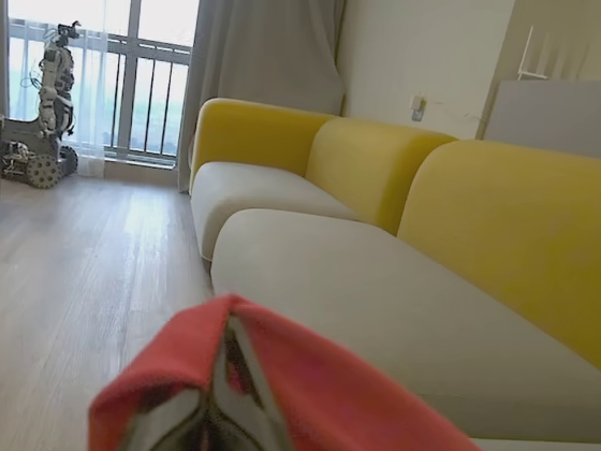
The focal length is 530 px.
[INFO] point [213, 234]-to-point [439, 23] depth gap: 0.7 metres
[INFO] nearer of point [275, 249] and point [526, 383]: point [526, 383]
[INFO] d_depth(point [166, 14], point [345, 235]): 2.3 metres
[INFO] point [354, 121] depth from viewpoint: 2.7 metres
